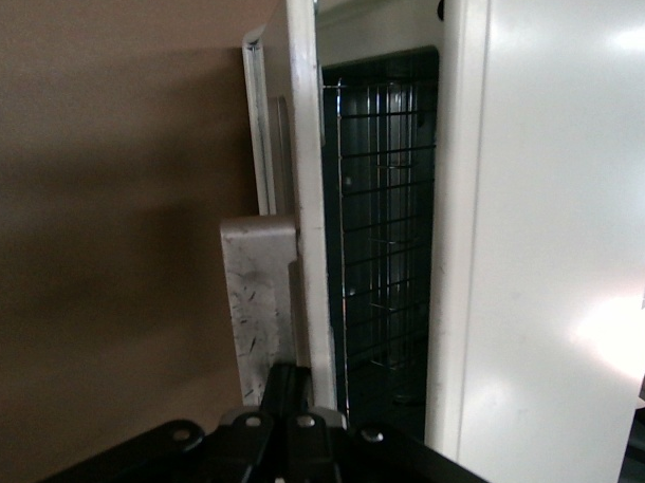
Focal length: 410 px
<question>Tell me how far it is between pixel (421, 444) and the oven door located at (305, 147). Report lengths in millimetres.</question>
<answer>Approx. 86 mm.</answer>
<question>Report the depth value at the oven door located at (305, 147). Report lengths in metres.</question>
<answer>Approx. 0.121 m.</answer>
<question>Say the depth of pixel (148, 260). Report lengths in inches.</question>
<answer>Approx. 11.5 in.</answer>
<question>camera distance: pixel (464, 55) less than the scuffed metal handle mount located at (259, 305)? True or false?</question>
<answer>True.</answer>
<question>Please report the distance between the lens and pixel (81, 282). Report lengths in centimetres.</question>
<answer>Approx. 27.2 cm.</answer>
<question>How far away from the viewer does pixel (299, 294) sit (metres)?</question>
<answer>Approx. 0.143 m.</answer>
